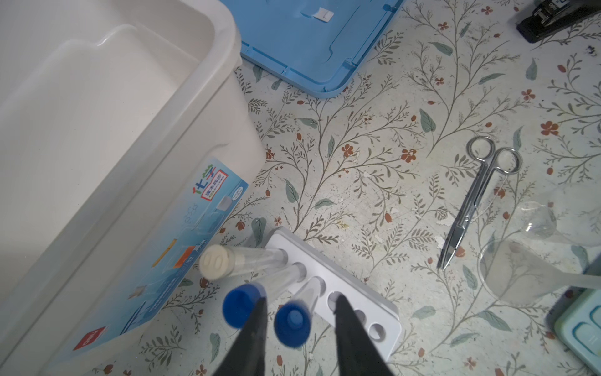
Q: Which of the cream-capped tube near <224, 260> or the scissors near <489, 161> could a straight wire from the camera reach only using the longer length?
A: The scissors.
Q: If the scissors near <489, 161> shifted slightly left in the frame, would the horizontal distance between the scissors near <489, 161> and the cream-capped tube near <224, 260> shrink?
A: Yes.
Q: Held up as a printed transparency and seen from its printed side, which side of the cream-capped tube near <224, 260> would the scissors near <489, 161> be on, right or left?
A: Right.
Q: If depth keying removed only the more distant of the cream-capped tube near <224, 260> and the scissors near <489, 161>, would the scissors near <489, 161> stay in the picture?
A: No.
Q: With pixel rows counted downward from the top edge, which has the larger row number, the cream-capped tube near <224, 260> or the scissors near <489, 161>?
A: The cream-capped tube.
